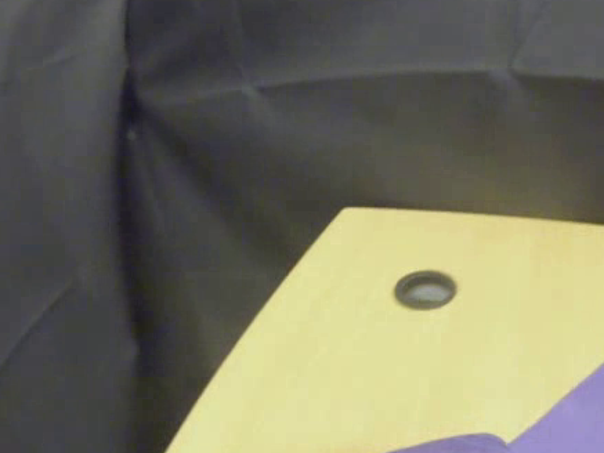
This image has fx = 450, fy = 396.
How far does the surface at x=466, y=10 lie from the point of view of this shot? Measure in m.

The camera is 0.424 meters from the surface at x=466, y=10.

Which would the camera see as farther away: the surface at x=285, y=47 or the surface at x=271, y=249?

It's the surface at x=271, y=249.

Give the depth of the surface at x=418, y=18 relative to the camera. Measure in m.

I'd estimate 0.460 meters.

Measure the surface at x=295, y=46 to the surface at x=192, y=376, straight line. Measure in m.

Roughly 0.782 meters in a straight line.

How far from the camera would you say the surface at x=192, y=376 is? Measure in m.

0.950 meters.

